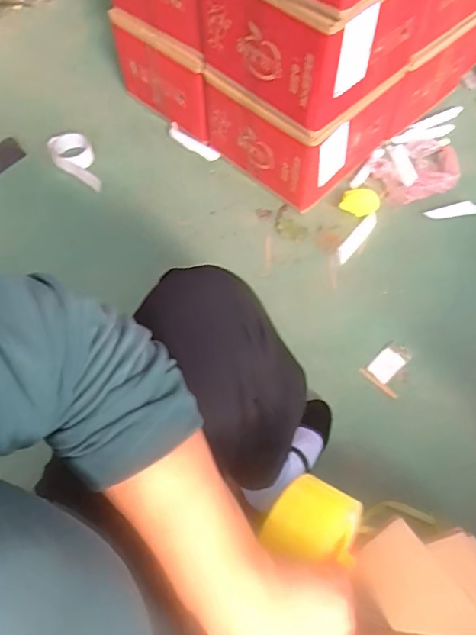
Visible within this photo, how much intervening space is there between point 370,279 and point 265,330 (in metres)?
0.542

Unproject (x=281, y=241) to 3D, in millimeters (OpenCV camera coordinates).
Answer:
(93, -161, 1048)

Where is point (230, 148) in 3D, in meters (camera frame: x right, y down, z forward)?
(-0.016, -0.372, 1.083)

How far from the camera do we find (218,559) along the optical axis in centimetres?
31.4

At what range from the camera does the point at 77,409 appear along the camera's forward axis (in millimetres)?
295

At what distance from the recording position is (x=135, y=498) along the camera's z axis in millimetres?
305

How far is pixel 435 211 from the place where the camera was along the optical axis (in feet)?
3.466

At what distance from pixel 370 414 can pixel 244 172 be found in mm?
594

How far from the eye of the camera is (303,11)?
27.91 inches

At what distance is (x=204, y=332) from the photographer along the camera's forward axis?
48.2 cm

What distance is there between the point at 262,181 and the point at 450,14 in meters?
0.481

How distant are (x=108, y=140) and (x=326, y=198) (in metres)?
0.621

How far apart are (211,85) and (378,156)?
1.365ft

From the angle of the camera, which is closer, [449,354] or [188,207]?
[449,354]

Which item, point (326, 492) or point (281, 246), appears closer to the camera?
point (326, 492)

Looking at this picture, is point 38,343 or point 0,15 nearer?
point 38,343

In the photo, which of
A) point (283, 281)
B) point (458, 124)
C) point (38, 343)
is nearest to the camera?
point (38, 343)

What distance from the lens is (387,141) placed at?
114.0 centimetres

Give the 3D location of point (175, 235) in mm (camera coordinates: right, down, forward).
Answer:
(-138, -180, 1083)

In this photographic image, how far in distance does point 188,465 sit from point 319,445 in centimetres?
51.9

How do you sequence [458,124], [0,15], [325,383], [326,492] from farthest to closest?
[0,15]
[458,124]
[325,383]
[326,492]

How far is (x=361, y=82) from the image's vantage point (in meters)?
0.858

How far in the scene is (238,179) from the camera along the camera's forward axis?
111.2 cm
